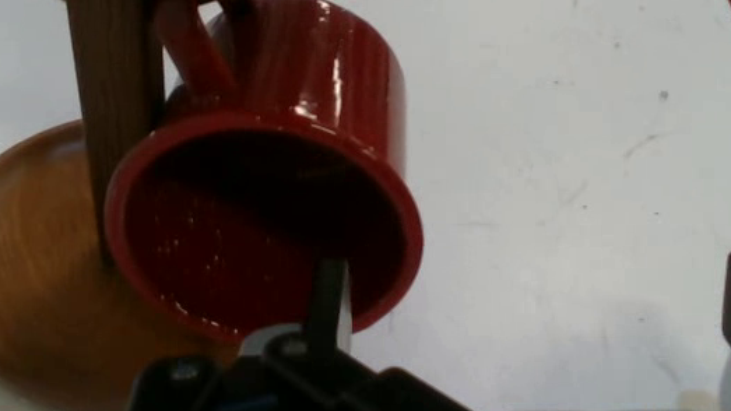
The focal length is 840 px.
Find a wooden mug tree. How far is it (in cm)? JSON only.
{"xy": [35, 298], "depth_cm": 32.7}
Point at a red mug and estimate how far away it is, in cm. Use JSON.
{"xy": [269, 172], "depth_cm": 34.6}
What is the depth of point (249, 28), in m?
0.282
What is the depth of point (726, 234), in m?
0.415
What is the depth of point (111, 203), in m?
0.257
